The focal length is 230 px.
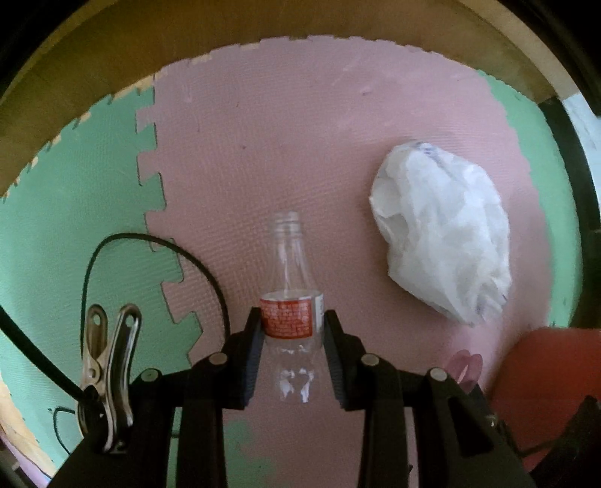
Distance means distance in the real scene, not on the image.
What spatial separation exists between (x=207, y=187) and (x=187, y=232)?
3.8cm

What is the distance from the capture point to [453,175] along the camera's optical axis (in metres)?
0.15

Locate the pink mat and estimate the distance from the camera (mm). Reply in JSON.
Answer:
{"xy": [301, 131], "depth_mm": 174}

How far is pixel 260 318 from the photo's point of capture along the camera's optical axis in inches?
4.69

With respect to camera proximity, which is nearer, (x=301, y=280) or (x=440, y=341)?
(x=301, y=280)

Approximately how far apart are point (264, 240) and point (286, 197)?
3.7cm

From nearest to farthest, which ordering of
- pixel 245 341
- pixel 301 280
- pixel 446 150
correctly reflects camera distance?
pixel 245 341
pixel 301 280
pixel 446 150

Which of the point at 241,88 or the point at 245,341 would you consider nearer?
the point at 245,341

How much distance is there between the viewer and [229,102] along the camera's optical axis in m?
0.17

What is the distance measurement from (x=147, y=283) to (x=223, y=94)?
0.591ft

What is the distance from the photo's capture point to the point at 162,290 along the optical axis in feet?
0.52

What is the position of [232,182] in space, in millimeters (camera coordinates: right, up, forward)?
(-46, 57, 166)

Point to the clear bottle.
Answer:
(291, 297)

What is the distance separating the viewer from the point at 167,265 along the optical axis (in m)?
0.16

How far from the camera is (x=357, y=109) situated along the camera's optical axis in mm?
181

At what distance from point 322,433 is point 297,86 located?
0.33 meters

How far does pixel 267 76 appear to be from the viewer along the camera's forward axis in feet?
0.57

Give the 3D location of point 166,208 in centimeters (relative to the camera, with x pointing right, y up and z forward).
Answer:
(-10.0, 3.8, 16.0)

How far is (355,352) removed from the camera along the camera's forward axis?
0.09 metres
